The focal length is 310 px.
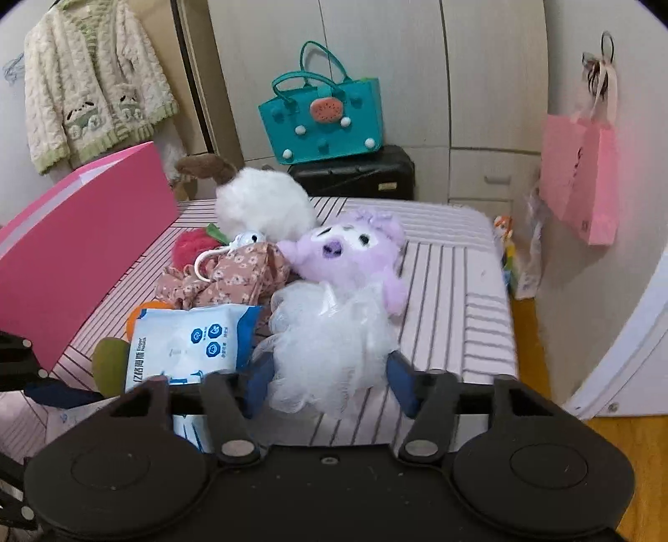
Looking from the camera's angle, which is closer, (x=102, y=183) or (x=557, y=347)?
(x=102, y=183)

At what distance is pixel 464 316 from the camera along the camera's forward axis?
192 millimetres

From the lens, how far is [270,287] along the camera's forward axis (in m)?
0.183

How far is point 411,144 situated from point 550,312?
2.387 ft

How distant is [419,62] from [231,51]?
586mm

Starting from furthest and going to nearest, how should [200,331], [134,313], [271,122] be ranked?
[271,122] > [134,313] > [200,331]

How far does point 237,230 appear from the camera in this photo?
0.721 feet

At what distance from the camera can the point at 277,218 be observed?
21.9 cm

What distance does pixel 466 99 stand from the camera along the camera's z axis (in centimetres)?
75.2

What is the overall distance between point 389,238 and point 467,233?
3.88 inches

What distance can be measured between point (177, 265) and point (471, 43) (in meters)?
0.971

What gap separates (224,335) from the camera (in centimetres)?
14.0

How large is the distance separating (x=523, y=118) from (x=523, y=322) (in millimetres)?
716

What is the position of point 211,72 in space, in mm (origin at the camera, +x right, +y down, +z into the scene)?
(-390, -724, 796)

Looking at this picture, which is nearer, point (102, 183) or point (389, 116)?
point (102, 183)

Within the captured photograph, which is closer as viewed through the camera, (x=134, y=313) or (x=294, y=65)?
(x=134, y=313)

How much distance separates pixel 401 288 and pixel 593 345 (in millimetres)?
741

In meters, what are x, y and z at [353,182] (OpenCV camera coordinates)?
(0.065, -0.280, 0.781)

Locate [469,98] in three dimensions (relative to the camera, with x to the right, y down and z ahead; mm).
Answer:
(431, -586, 746)

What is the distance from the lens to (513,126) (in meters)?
0.766

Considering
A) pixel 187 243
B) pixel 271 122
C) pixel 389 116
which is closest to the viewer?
pixel 187 243

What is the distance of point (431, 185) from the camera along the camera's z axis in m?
0.979

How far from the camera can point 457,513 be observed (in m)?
0.037
